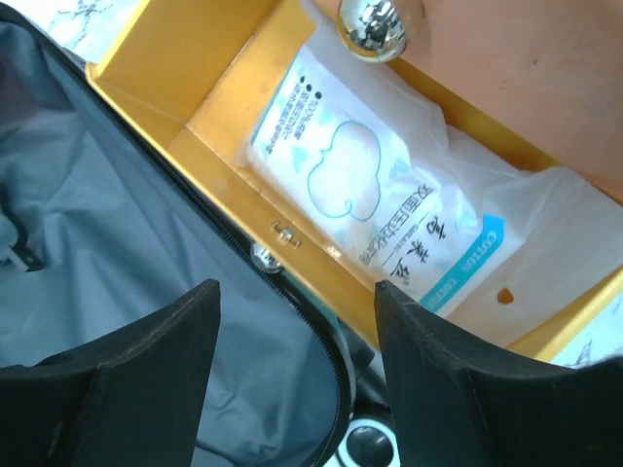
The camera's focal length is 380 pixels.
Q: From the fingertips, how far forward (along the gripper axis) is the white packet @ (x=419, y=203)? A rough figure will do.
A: About 2 centimetres.
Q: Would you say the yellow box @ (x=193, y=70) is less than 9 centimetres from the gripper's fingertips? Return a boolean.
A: False
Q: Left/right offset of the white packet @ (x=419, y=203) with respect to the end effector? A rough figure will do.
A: Right by 4 centimetres.
